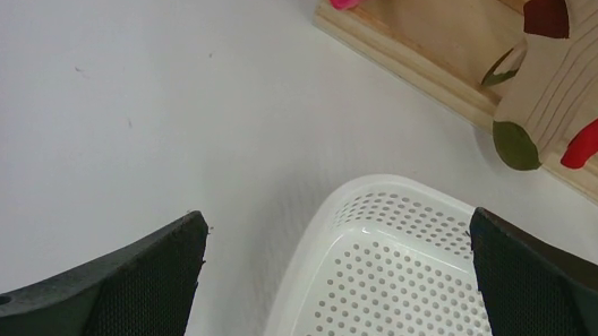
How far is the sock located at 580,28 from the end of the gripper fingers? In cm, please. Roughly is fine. 31 cm
